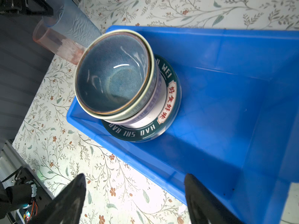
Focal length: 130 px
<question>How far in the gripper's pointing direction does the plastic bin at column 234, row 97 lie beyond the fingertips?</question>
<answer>0.164 metres</answer>
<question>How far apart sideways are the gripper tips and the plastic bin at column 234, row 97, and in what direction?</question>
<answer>Right by 0.195 metres</answer>
